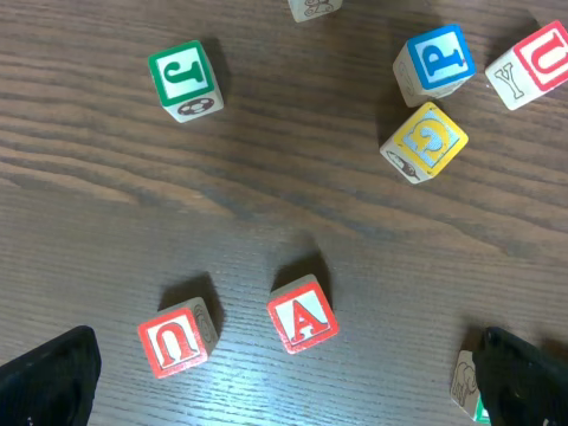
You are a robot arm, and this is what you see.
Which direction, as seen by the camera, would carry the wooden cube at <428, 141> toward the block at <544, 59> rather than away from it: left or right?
right
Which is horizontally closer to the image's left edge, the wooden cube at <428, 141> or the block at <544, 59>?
the wooden cube
